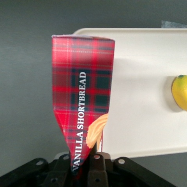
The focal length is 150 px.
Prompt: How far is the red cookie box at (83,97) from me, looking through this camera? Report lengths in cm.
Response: ~9.8 cm

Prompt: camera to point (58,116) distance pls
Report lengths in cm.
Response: ~10.0 cm

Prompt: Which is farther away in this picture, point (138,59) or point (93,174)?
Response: Point (138,59)

